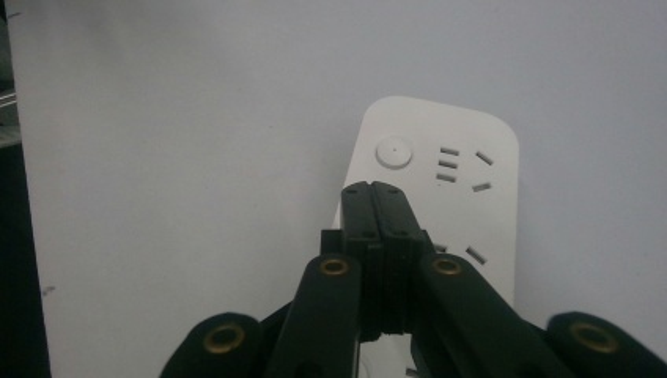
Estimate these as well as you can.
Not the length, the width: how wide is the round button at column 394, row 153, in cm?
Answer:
1.4 cm.
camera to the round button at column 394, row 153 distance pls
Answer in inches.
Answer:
5.5 in.
